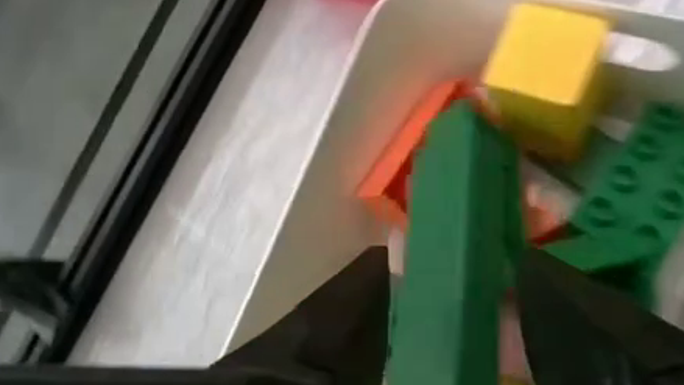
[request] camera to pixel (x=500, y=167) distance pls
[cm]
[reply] I'd say 17.0 cm.
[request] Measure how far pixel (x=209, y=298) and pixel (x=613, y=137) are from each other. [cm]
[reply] ~22.4 cm
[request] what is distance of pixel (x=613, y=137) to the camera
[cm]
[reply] It's about 19.3 cm away.
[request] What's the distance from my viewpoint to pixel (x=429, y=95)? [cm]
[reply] Somewhere near 20.8 cm.
